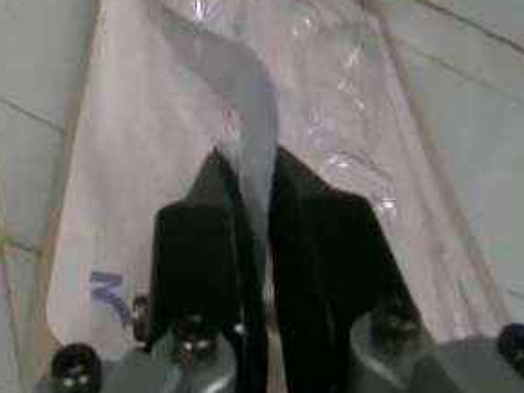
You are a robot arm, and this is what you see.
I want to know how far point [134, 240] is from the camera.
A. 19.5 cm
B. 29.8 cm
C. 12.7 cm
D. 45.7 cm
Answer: C. 12.7 cm
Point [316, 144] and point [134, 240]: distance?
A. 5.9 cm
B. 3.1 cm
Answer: A. 5.9 cm
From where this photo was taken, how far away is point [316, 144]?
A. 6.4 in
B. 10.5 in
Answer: A. 6.4 in
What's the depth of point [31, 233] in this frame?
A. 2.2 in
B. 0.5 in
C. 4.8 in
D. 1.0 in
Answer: C. 4.8 in
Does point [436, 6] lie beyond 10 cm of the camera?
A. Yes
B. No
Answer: A. Yes
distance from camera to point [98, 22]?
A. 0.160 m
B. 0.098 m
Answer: A. 0.160 m
